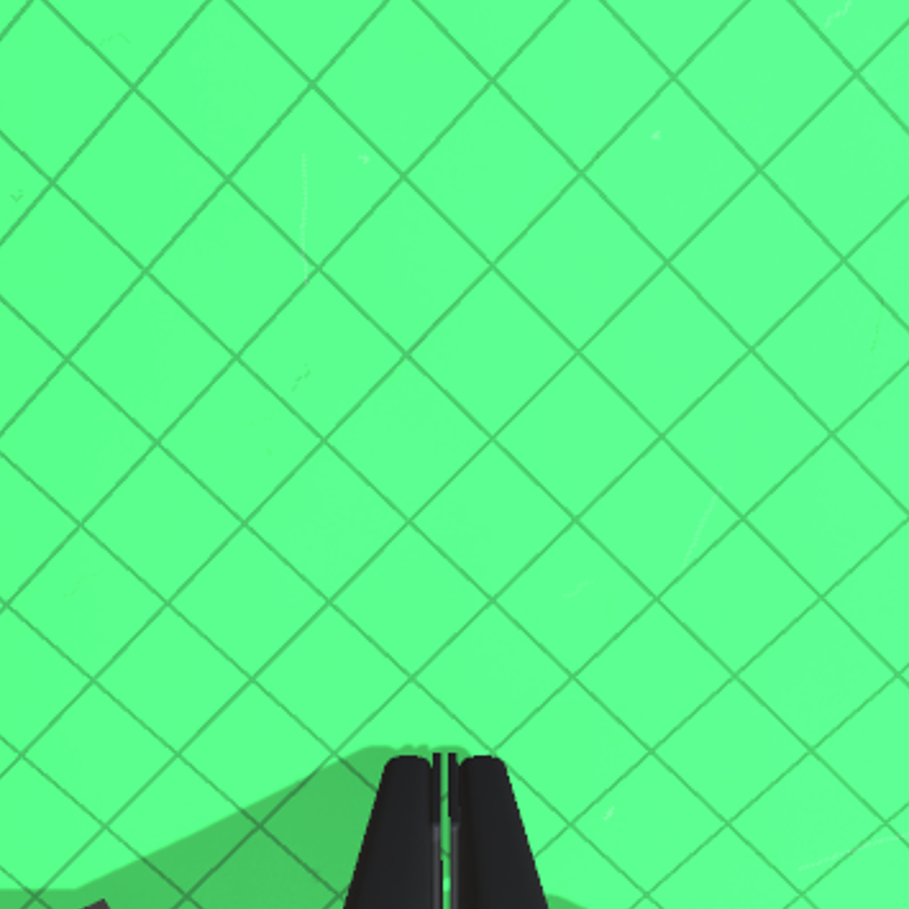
(1) Calculate the tool-frame translation, excluding approach, that aligns the gripper with the spot at pixel <495, 521>.
Solution: Move 0.6 centimetres to the right and 3.8 centimetres up to align with the spot at pixel <495, 521>.
(2) the move, not forward, that aims the claw at the spot at pixel <495, 477>?
Solution: 0.6 centimetres to the right and 4.4 centimetres up.
(3) How deep is the spot at pixel <495, 521> relative to the fingertips, in the gripper's pointing direction?
Solution: 0.9 centimetres forward.
